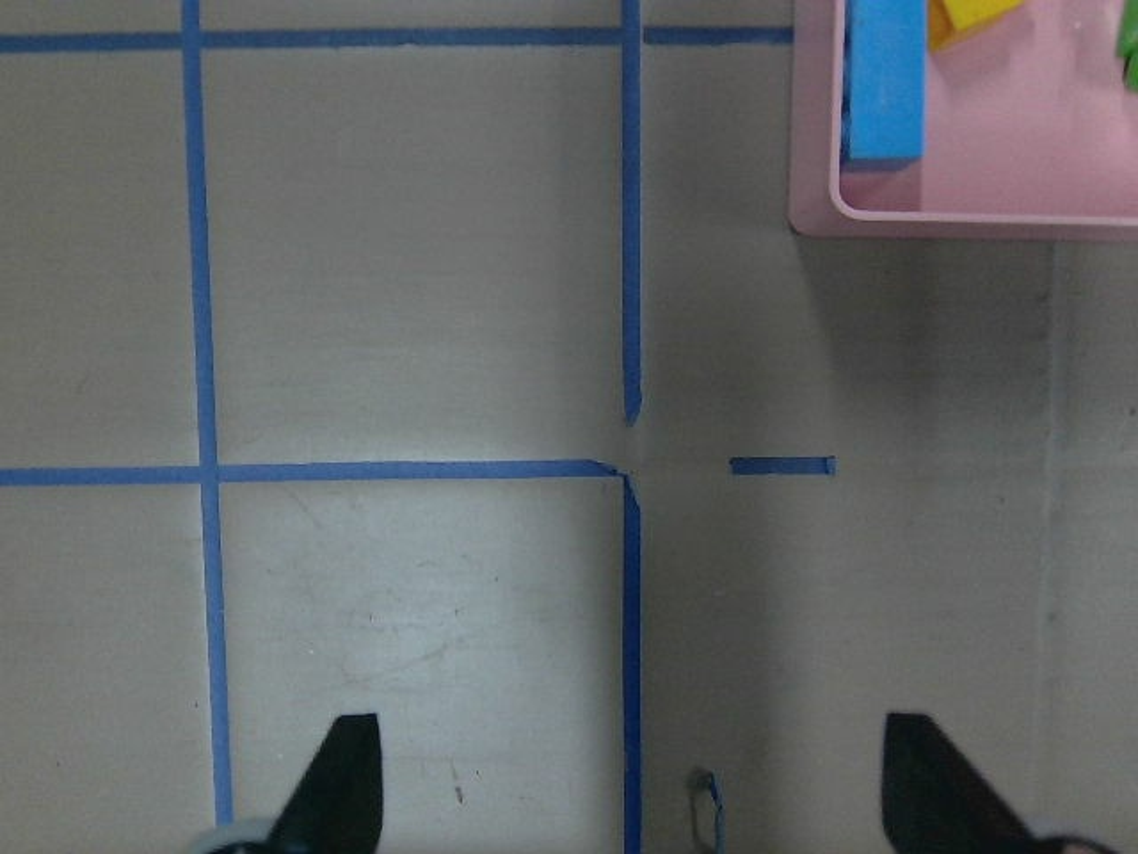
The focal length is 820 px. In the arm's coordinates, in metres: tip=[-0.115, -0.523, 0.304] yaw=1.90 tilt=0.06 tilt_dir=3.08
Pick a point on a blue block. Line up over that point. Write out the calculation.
Blue block: pixel (886, 82)
Where the gripper would land: (587, 500)
Gap right in the picture ≈ 0.156 m
Gap up in the picture ≈ 0.217 m
Picture right, in the arm's axes = (cos(yaw), sin(yaw)) = (cos(1.90), sin(1.90)) = (-0.323, 0.946)
Picture up, in the arm's axes = (-sin(yaw), cos(yaw)) = (-0.946, -0.323)
Move = gap right × picture right + gap up × picture up = 0.156 × (-0.323, 0.946) + 0.217 × (-0.946, -0.323) = (-0.256, 0.077) m
Goal = tip + move = (-0.115, -0.523) + (-0.256, 0.077) = (-0.371, -0.446) m
Length of the move = √((-0.256)² + 0.077²) = 0.267 m
Lined up to begin with (within 0.02 m)? 0.267 ≥ 0.02, so no
